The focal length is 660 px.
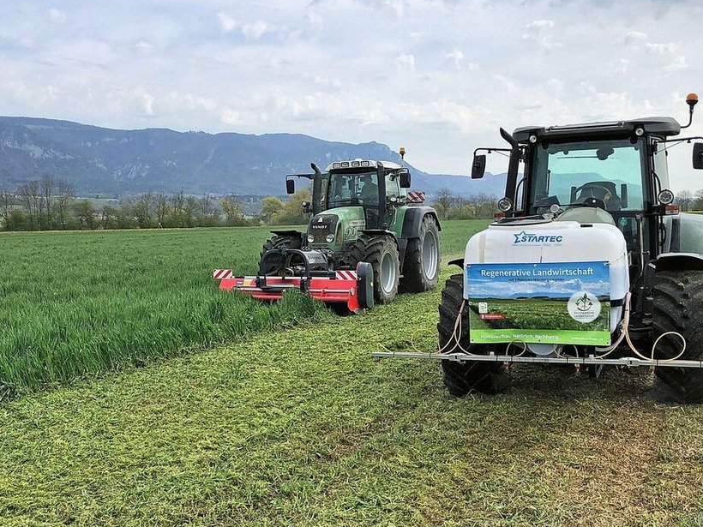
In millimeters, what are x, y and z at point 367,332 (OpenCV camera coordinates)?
(207, 930, 8754)

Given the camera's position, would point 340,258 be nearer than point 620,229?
No

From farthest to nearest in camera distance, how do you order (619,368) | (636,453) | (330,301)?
(330,301), (619,368), (636,453)

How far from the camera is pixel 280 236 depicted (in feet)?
38.2

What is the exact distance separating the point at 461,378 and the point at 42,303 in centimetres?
768

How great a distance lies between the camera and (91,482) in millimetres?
4183

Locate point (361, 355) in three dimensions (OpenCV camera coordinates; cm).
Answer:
(11, 105, 751)

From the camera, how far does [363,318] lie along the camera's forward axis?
986 cm

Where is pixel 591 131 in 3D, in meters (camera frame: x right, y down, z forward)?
(2.27, -1.24, 6.32)

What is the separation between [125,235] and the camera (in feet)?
144

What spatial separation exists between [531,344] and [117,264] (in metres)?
16.8

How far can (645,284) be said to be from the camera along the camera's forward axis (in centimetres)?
557

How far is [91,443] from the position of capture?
4.87m

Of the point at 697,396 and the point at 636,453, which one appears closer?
the point at 636,453

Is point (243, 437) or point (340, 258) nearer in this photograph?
point (243, 437)

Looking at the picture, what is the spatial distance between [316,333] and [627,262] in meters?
4.67

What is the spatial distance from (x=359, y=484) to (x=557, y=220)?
114 inches

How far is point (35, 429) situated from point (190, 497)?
208 cm

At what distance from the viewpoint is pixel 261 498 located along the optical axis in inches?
154

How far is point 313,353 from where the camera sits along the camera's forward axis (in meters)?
7.67

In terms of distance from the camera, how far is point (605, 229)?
4.98 m

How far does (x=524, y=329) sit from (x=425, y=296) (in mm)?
7274

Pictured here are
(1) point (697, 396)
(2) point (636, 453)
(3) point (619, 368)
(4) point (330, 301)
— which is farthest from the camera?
(4) point (330, 301)
